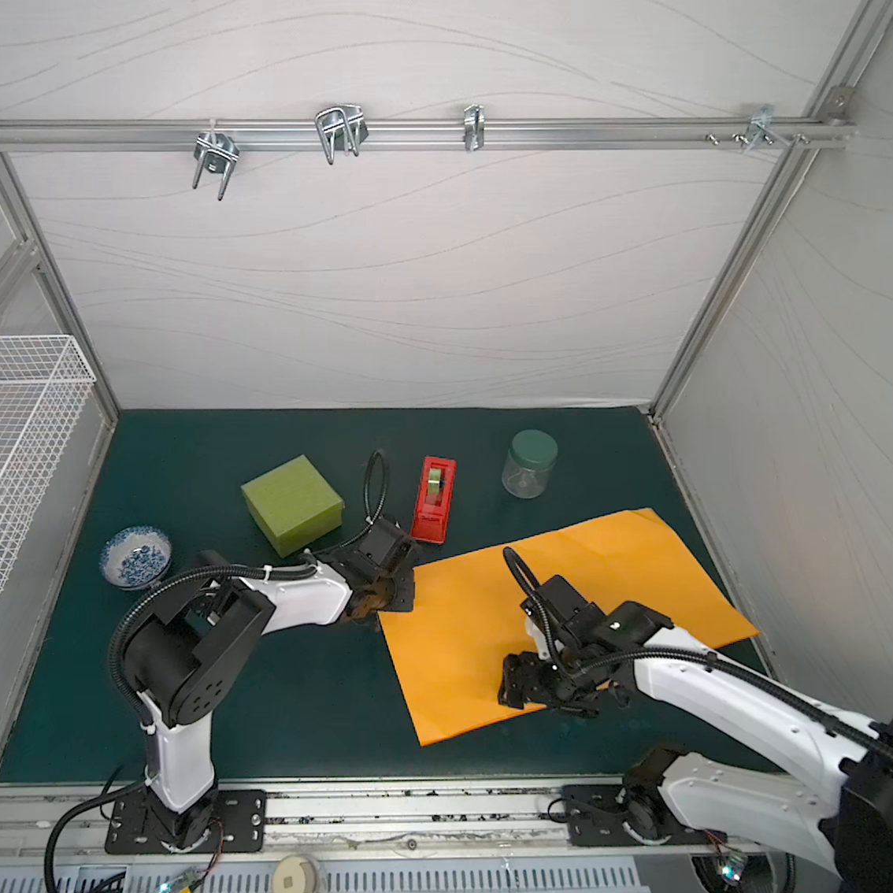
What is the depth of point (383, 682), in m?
0.875
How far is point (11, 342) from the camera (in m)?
0.779
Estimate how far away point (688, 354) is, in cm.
114.7
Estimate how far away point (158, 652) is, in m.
0.499
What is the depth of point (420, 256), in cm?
100.6
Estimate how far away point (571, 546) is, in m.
1.027
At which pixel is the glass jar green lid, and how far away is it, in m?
(529, 457), 1.035 m
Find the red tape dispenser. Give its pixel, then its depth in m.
(431, 521), 0.993 m
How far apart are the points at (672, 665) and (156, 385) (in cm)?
107.6
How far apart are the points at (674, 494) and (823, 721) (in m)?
0.715
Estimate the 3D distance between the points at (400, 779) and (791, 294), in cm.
94.9
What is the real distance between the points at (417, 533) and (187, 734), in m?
0.553
